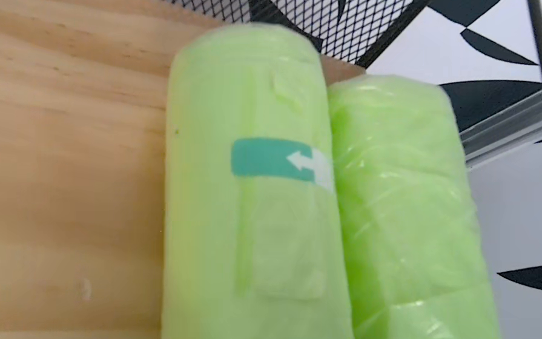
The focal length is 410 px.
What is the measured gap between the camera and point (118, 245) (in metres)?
0.119

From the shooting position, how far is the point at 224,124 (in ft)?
0.316

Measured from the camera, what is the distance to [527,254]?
0.458 meters

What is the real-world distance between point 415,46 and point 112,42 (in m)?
0.315

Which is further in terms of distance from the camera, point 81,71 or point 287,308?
point 81,71

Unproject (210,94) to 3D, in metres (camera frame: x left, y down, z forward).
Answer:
(0.015, -0.017, 0.100)

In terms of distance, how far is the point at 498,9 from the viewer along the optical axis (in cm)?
34.5

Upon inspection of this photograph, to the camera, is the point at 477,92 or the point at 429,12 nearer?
the point at 429,12

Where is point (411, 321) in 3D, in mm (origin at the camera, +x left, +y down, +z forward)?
(-36, 36, 106)

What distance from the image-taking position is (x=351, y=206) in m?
0.119

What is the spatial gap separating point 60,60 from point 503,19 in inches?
14.29

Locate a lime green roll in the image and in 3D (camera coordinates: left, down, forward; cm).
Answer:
(254, 266), at (0.4, 1.8, 8.4)

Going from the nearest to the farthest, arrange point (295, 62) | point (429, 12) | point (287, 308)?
point (287, 308) < point (295, 62) < point (429, 12)

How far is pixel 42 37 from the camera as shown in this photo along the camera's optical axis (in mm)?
128

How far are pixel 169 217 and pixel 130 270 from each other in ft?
0.100

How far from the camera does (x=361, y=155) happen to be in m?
0.123

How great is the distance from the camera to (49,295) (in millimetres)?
108

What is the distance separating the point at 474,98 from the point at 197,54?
17.03 inches
